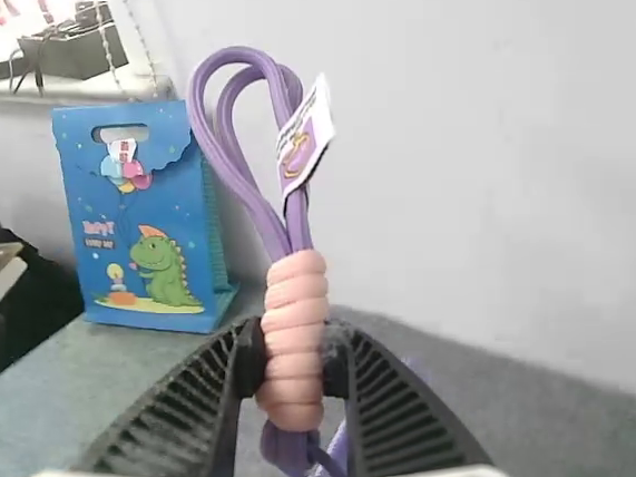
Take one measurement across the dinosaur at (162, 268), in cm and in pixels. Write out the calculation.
True span ~ 10.4 cm
Edge pixels: (142, 225), (180, 306)
Span in pixels = sqrt((180 - 142)**2 + (306 - 225)**2) = 89 px
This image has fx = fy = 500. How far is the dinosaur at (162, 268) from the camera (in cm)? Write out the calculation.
Depth = focal length * true span / span in pixels = 500 * 10.4 / 89 = 58.4 cm
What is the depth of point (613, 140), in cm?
37.3
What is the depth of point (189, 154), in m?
0.528
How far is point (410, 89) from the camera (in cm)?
42.1
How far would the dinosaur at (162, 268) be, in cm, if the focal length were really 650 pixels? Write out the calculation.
Depth = focal length * true span / span in pixels = 650 * 10.4 / 89 = 76.0 cm
